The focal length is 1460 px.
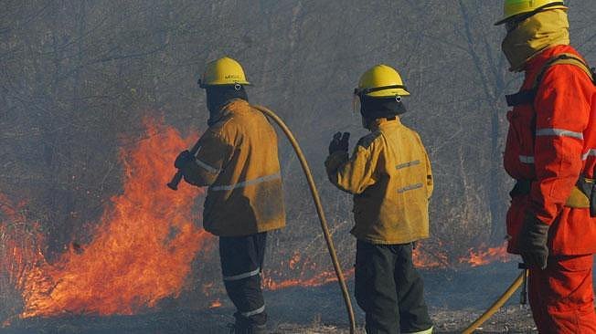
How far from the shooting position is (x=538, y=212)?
21.9ft

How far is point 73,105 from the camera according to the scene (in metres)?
20.1

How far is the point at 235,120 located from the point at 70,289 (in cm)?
588

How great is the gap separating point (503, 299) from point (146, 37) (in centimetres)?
1247

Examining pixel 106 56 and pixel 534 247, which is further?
pixel 106 56

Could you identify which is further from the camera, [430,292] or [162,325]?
[430,292]

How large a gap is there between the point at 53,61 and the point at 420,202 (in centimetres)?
1218

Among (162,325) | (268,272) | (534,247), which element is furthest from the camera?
(268,272)

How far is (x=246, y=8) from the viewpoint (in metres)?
22.9

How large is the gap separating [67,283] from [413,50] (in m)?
8.88

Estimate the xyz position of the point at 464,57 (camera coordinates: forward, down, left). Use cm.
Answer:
(2370, -179, -271)

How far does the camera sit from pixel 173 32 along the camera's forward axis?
21281 millimetres

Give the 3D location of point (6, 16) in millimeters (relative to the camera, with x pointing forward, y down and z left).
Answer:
(19547, -2016, 3903)

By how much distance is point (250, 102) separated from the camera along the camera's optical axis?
22.4 m

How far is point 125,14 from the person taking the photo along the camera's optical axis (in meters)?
21.3

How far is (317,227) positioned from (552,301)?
1384 centimetres

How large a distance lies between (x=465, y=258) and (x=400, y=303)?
10.7m

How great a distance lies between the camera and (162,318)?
44.5 feet

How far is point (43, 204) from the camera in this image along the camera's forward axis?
19.4 metres

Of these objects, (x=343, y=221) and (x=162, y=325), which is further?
(x=343, y=221)

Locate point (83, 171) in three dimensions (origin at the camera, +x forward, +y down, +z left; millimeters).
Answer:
(19625, 55, 2885)

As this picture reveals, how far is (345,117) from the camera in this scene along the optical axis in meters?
23.1

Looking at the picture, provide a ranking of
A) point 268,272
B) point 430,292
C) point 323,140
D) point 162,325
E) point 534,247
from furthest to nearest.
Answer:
point 323,140
point 268,272
point 430,292
point 162,325
point 534,247
